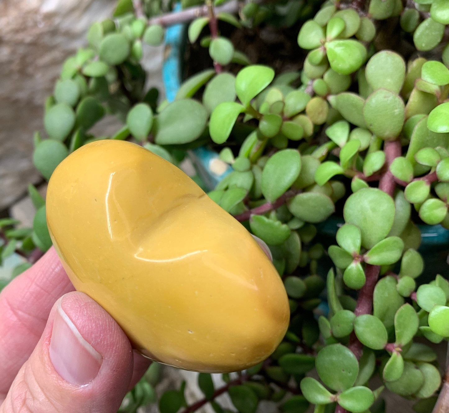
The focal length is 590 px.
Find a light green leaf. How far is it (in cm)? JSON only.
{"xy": [280, 173], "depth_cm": 18.3}
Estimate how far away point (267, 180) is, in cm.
18.6
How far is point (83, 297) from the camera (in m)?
0.166
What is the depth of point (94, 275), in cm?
16.1
